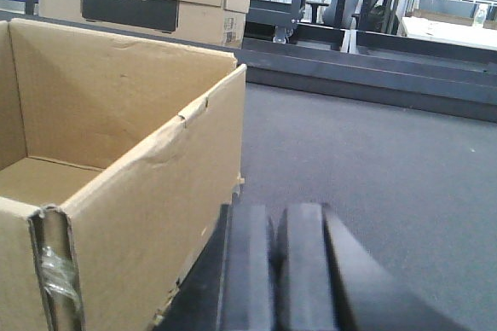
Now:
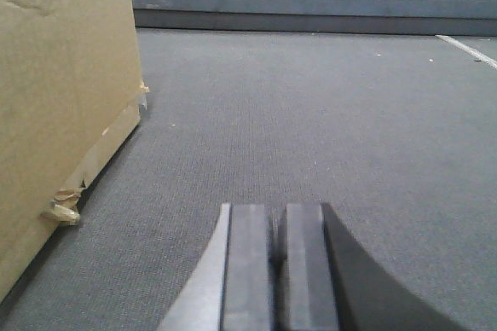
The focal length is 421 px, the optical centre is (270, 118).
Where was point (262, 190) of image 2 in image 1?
hidden
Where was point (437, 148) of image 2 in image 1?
out of view
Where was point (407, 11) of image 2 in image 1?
out of view
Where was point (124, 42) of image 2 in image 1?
[232, 145]
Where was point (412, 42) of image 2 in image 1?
out of view
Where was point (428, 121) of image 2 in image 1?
out of view
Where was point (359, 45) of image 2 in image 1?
[452, 133]
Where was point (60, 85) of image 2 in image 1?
[178, 212]
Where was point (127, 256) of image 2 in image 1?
out of view
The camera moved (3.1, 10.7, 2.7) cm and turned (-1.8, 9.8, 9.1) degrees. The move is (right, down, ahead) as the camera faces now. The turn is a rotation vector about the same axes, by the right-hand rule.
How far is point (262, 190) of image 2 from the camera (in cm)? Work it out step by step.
In image 1: hidden, so can't triangulate
Depth ≈ 39.2 cm
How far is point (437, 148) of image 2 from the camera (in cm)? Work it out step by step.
In image 1: out of view, so can't triangulate
Depth ≈ 47.8 cm
